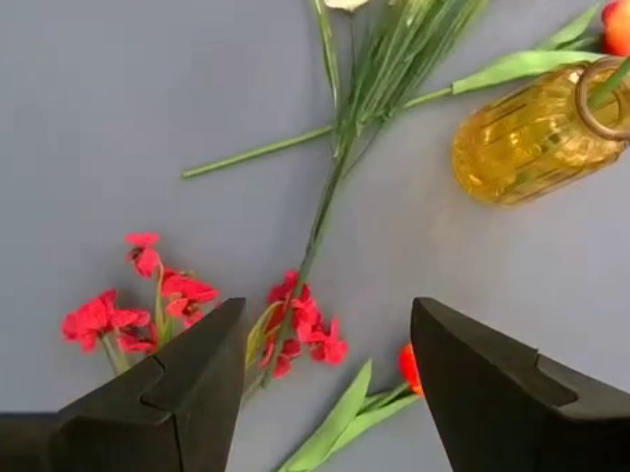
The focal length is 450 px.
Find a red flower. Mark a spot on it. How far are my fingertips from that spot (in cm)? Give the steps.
Where the fingertips would meet: pixel (341, 319), depth ≈ 10.9 cm
Red flower: pixel (142, 256), depth ≈ 26.9 cm
Forward = object depth - fingertip depth = 26.9 - 10.9 = 16.0 cm
Right of the fingertips ≈ -10.4 cm
Down from the fingertips ≈ -1.1 cm
Distance = √(forward² + right² + down²) = √(16.0² + (-10.4)² + (-1.1)²) = 19.1 cm
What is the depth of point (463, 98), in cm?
28.8
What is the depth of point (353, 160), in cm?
28.6
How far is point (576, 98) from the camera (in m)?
0.191
